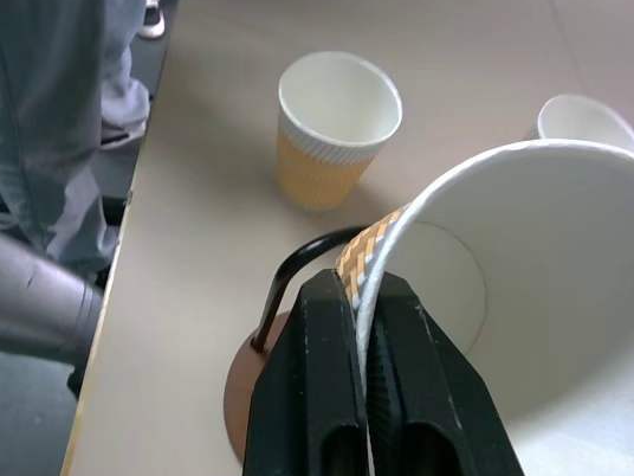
<question>Is point (396, 101) or point (157, 97) the nearer one?
(A) point (396, 101)
(B) point (157, 97)</question>
<answer>(A)</answer>
<question>Length of the straight line joining point (396, 101) and point (580, 114)?
(A) 7 centimetres
(B) 62 centimetres
(C) 30 centimetres
(D) 14 centimetres</question>
<answer>(D)</answer>
<question>Is point (592, 280) farther from the camera than point (561, 19), or is it the other way around?
(A) point (561, 19)
(B) point (592, 280)</question>
<answer>(A)</answer>
<question>Point (504, 375) and point (272, 306): which is further from the camera?
(A) point (504, 375)
(B) point (272, 306)</question>
<answer>(B)</answer>
<question>depth from camera for point (580, 114)
(A) 32 centimetres
(B) 19 centimetres</question>
<answer>(A)</answer>
<question>How far would I have to move to get from point (561, 19) to point (504, 375) in a straight line?
(A) 52 centimetres
(B) 36 centimetres</question>
<answer>(A)</answer>
